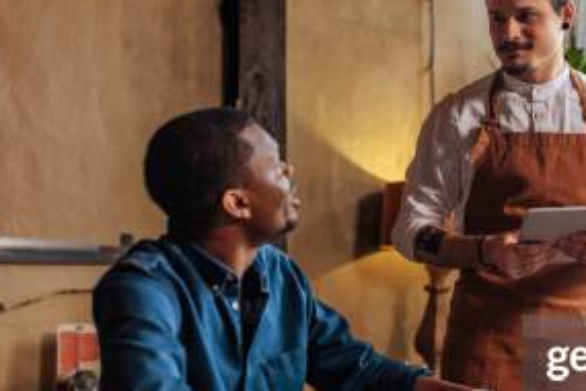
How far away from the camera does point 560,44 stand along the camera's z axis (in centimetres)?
327

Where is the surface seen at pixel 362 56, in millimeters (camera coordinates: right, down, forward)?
(304, -601, 5202)

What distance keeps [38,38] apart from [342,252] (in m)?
1.55

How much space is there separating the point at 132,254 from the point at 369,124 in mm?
3079

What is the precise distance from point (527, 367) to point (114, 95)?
205 cm

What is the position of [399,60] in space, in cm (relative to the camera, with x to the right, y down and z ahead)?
(48, -60, 533)

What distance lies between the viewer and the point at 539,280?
3.02 metres

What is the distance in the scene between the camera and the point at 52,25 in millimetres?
4304

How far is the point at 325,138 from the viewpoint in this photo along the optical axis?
199 inches

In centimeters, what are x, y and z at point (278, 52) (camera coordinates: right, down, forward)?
(-5, -57, 484)

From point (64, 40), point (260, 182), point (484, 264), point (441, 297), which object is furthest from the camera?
point (441, 297)

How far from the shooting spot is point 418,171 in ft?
10.9

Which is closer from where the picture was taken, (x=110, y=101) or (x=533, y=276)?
(x=533, y=276)

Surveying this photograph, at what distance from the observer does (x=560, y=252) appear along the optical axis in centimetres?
299

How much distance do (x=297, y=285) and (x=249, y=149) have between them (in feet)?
0.98

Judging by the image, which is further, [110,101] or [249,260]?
[110,101]

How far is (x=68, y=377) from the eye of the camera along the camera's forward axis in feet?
13.7

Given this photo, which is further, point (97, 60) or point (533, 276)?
point (97, 60)

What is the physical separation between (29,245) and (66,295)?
0.24m

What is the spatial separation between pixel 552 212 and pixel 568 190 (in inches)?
26.8

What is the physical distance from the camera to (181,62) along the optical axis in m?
4.66

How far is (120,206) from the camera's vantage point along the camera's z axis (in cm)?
445

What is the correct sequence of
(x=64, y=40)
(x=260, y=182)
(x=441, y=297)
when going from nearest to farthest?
(x=260, y=182)
(x=64, y=40)
(x=441, y=297)
